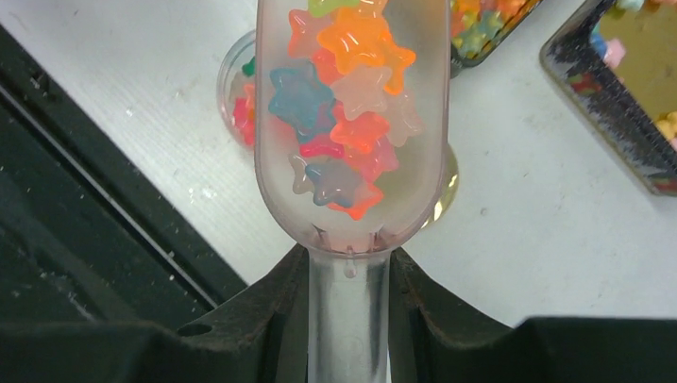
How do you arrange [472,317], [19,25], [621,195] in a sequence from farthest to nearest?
[621,195]
[19,25]
[472,317]

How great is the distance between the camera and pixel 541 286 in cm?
33.1

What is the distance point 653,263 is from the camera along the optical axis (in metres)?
0.339

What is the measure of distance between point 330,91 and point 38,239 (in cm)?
28.0

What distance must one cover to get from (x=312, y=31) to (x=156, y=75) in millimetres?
216

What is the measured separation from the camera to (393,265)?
0.117 m

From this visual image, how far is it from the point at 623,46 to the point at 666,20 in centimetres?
4.5

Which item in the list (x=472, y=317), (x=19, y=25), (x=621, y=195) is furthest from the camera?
(x=621, y=195)

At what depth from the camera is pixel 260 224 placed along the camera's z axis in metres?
0.309

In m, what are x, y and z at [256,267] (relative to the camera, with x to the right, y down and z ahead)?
(-0.061, 0.057, 0.311)

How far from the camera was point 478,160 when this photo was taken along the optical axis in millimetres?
320

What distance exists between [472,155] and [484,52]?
3.05 inches

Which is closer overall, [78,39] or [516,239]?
[78,39]

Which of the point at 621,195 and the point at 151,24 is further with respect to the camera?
the point at 621,195

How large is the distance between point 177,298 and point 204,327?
261 millimetres

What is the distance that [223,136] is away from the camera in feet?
0.992

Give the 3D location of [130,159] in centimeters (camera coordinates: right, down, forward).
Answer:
(-14.8, -2.2, 29.8)

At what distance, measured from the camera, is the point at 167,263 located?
306 mm

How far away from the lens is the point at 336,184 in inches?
4.65

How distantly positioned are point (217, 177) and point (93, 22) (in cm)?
13.5

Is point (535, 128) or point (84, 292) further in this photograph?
point (535, 128)

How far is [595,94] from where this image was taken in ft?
0.970

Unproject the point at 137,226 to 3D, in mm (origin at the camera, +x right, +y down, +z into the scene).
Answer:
(-146, 26, 303)
